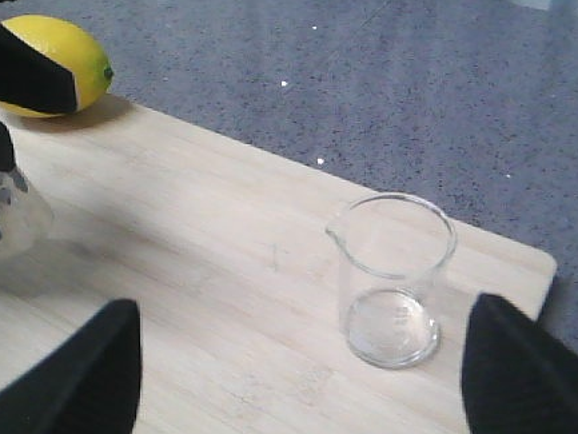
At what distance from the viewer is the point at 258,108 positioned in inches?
18.72

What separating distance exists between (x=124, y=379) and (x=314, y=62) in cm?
45.1

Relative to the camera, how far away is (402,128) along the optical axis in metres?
0.452

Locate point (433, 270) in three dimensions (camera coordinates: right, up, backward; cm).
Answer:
(5.7, -2.1, -25.8)

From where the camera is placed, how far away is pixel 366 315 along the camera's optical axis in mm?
289

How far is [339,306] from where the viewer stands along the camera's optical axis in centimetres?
29.4

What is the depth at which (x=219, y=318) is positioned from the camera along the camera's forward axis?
31.2cm

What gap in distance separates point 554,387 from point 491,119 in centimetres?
40.0

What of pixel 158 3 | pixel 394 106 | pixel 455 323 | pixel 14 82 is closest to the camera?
pixel 14 82

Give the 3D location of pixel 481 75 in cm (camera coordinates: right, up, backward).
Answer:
(15.1, 11.1, -50.3)

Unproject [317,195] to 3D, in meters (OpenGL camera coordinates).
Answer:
(0.016, 0.012, -0.375)

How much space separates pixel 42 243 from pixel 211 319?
0.108 m

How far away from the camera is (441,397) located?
278 millimetres

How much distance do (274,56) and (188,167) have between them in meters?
0.179

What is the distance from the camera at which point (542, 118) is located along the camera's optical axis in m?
0.456

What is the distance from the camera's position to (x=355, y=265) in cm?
25.2

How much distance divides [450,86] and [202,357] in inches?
11.86

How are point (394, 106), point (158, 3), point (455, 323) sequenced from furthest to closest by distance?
1. point (158, 3)
2. point (394, 106)
3. point (455, 323)

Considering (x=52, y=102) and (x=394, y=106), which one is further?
(x=394, y=106)

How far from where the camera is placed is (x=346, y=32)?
563 mm

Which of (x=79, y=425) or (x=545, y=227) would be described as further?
(x=545, y=227)

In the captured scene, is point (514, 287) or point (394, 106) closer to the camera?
point (514, 287)

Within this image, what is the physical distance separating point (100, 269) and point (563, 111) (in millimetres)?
333
